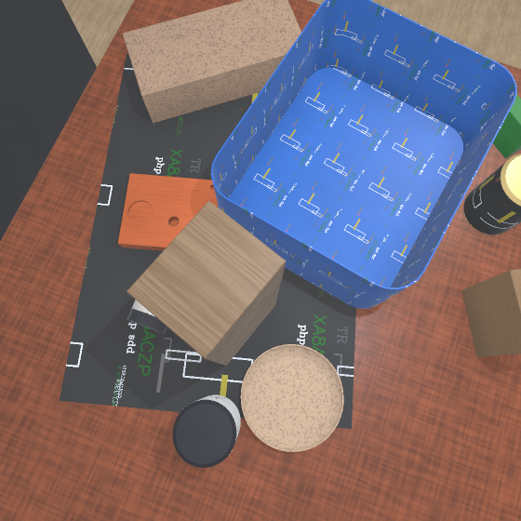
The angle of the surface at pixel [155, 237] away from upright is 90°.
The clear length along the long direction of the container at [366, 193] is 319 mm.
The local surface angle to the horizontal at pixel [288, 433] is 1°.
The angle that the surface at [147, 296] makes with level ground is 0°.
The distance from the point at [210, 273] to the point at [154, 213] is 287 mm.
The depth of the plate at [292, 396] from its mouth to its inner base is 12 mm.
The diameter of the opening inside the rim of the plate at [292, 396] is 128 mm.
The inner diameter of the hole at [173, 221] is 15 mm.
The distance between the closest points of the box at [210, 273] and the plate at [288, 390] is 25 mm.
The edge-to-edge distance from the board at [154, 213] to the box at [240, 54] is 93 mm.
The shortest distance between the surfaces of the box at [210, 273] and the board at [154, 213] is 27 mm.
